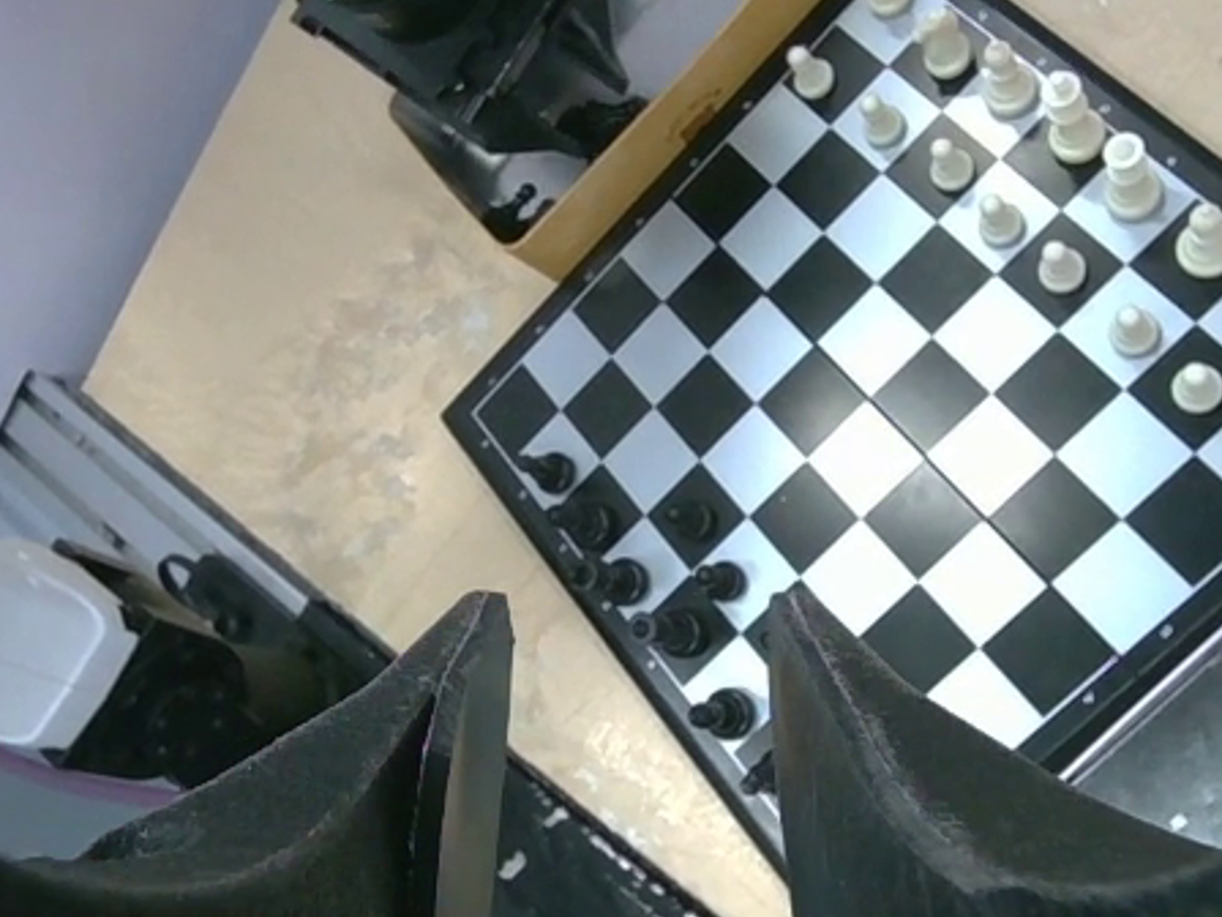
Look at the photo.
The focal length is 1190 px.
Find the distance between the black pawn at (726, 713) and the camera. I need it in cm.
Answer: 43.7 centimetres
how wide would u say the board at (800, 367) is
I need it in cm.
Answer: 28.1 centimetres
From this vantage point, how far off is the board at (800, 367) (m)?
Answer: 0.458 metres
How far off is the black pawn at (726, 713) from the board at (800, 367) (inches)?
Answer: 5.3 inches
